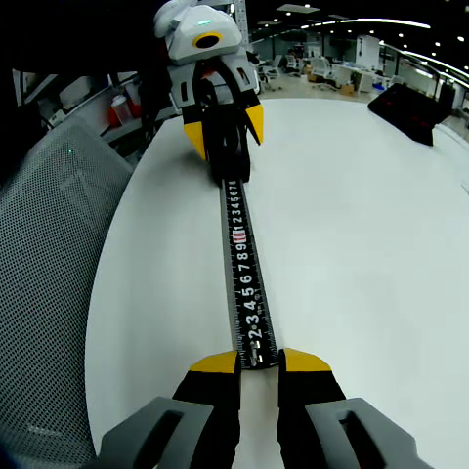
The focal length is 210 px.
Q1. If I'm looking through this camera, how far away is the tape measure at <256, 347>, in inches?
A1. about 4.6 in

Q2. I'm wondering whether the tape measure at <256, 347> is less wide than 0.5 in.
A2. no

